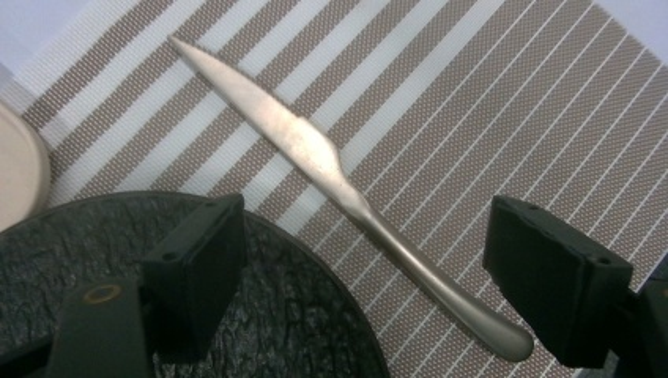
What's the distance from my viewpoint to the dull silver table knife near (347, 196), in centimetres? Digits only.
16.8
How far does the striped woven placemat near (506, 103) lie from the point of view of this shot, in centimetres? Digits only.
18.0
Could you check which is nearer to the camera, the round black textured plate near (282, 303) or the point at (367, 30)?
round black textured plate near (282, 303)
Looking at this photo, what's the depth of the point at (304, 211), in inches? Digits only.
6.7
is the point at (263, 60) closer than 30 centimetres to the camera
Yes.
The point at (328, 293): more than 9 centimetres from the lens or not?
Yes.
